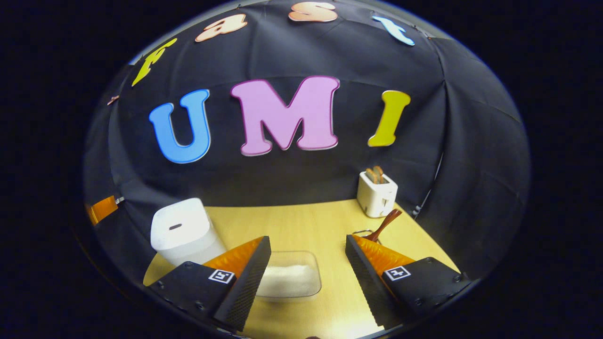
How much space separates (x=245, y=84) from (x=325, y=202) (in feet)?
2.241

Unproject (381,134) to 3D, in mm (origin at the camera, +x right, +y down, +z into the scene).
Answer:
(345, -191, 577)

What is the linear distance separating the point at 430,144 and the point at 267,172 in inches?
31.65

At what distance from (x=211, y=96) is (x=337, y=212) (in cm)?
74.4

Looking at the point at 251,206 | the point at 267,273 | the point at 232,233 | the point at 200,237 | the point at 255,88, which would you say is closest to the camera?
the point at 200,237

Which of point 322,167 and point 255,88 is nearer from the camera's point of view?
point 255,88

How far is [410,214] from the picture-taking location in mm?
754

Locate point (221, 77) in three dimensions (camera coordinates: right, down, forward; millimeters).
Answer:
(-272, -365, 358)

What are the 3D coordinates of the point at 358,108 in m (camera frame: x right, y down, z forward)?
(0.210, -0.275, 0.492)

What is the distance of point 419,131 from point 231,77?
2.732 ft

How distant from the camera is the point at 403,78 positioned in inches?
16.24

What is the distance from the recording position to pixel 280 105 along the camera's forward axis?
44.4cm

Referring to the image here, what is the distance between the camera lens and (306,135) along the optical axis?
520 mm

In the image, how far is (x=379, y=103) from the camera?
48.5cm

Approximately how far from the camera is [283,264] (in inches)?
14.26

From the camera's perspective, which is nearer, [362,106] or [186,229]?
[186,229]

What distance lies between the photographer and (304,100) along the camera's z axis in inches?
17.48

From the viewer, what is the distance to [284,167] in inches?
23.60

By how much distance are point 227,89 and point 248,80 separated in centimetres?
7.7

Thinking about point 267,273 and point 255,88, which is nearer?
point 267,273

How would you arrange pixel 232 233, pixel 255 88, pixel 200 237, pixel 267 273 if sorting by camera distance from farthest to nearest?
pixel 232 233 → pixel 255 88 → pixel 267 273 → pixel 200 237

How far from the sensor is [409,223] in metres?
0.504

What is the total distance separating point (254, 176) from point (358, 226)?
488mm
